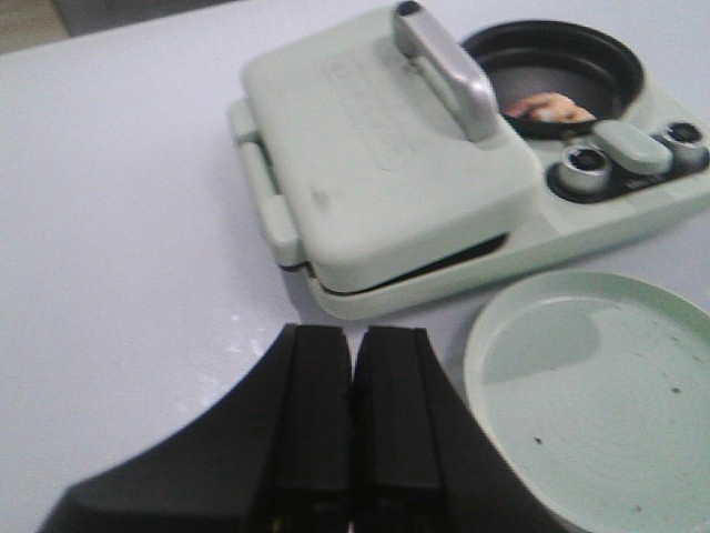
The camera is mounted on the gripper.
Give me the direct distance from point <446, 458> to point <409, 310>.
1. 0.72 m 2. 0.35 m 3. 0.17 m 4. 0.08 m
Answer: 2
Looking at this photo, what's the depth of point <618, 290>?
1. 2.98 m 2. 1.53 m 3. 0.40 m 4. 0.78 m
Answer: 3
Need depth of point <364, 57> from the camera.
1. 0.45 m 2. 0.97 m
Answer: 1
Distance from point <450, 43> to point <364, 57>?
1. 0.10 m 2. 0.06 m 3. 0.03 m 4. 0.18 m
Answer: 1
